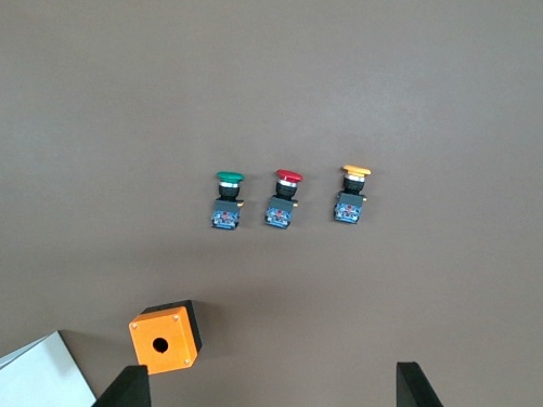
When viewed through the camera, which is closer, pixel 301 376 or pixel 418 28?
pixel 418 28

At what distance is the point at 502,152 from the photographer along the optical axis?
22.80 inches

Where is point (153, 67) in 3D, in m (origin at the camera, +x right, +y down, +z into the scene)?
(-0.165, -0.190, 0.605)

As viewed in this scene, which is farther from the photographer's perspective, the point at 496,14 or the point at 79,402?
the point at 79,402

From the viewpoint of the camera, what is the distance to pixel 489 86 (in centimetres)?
57.1

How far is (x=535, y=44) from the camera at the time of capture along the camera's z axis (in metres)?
0.560

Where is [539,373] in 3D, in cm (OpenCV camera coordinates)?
(41.4, 26.4, 60.7)

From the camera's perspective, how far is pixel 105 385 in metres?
0.659

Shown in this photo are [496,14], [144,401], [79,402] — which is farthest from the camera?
[79,402]

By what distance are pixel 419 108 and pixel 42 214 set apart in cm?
57.0

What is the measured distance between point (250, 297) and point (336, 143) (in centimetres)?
26.0

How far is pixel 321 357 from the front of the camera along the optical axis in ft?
2.068

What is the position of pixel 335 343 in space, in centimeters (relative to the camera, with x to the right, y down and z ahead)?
(9.8, 21.4, 62.6)

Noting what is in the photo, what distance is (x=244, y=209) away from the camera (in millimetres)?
616

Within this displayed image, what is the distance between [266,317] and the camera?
0.630 metres

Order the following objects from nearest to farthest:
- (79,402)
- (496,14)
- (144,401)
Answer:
1. (144,401)
2. (496,14)
3. (79,402)

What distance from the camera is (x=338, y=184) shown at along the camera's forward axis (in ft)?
1.977

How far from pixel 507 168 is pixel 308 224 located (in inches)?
11.76

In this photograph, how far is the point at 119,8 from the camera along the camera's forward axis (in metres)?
0.600

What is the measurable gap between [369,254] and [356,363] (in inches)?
6.73

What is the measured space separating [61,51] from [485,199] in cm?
63.9

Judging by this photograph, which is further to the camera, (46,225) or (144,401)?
(46,225)

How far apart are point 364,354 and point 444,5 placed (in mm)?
515
